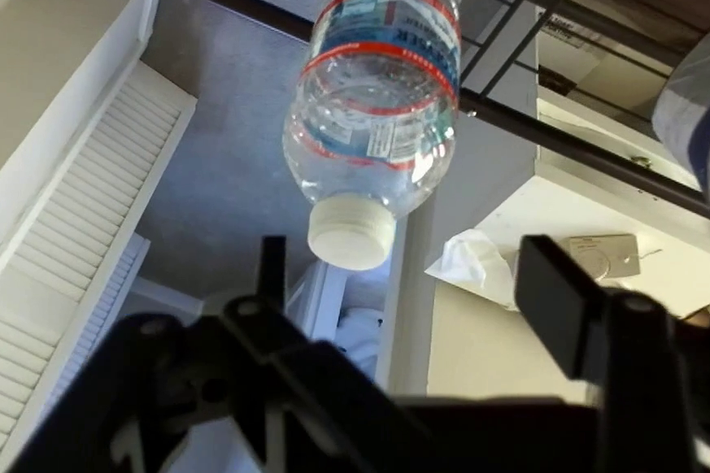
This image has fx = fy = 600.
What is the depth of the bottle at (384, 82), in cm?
21.8
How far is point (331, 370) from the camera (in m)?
0.094
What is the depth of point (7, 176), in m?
1.123
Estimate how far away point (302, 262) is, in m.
2.773
